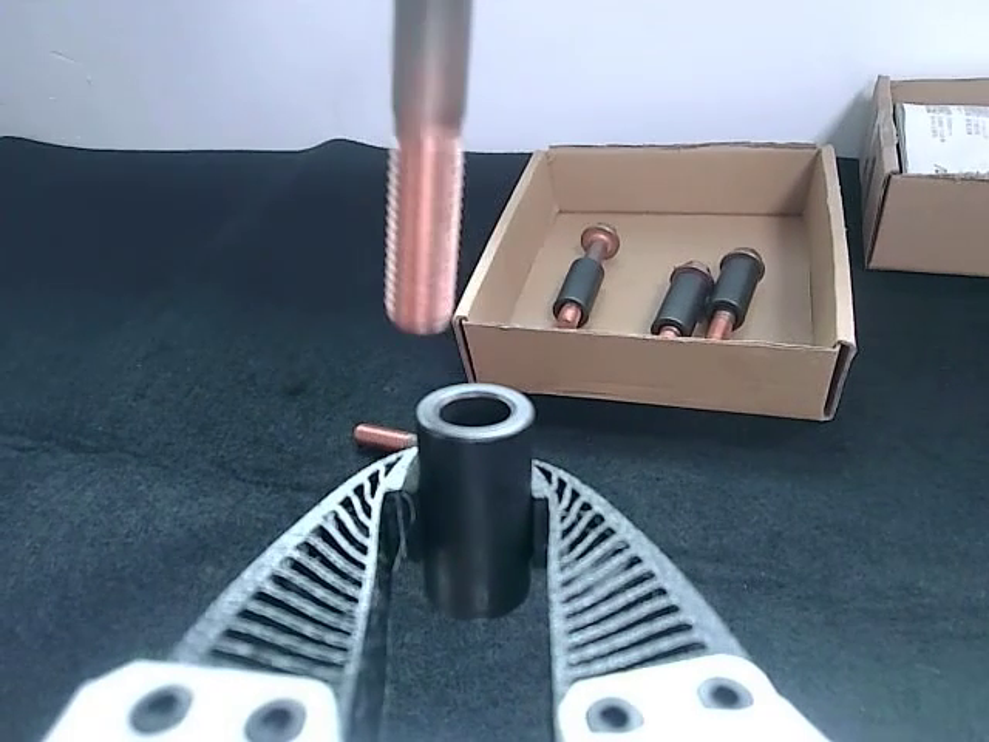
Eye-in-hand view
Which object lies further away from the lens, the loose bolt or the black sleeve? loose bolt
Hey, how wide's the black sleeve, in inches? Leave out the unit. 0.8
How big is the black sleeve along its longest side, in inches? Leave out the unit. 1.6
